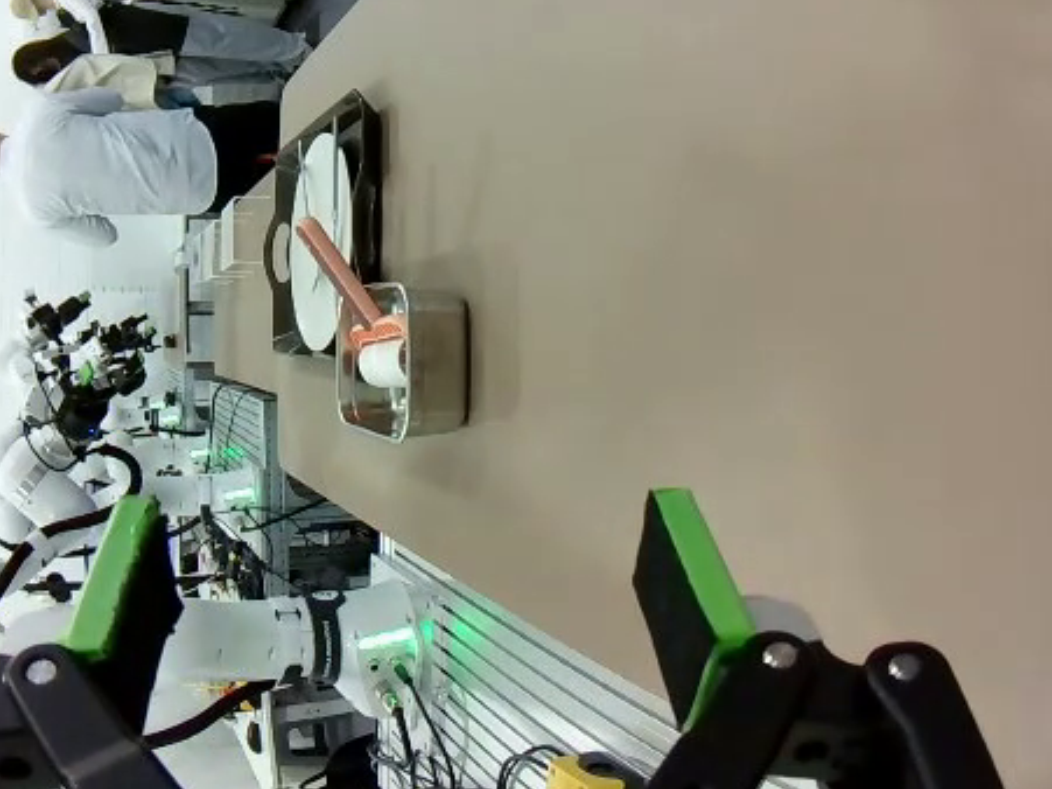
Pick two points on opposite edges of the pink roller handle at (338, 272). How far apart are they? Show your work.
True span: about 10.7 cm
Endpoints: (303, 221), (375, 324)
Span in the image = sqrt((375 - 303)^2 + (324 - 221)^2) = 126 px
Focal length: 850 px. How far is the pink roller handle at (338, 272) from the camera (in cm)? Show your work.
Distance from the camera = focal length * true span / span in the image = 850 * 10.7 / 126 = 72.2 cm
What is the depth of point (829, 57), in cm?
33.9
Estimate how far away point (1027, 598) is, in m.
0.236
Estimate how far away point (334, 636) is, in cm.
105.1
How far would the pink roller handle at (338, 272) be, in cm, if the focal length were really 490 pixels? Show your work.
Distance from the camera = focal length * true span / span in the image = 490 * 10.7 / 126 = 41.6 cm
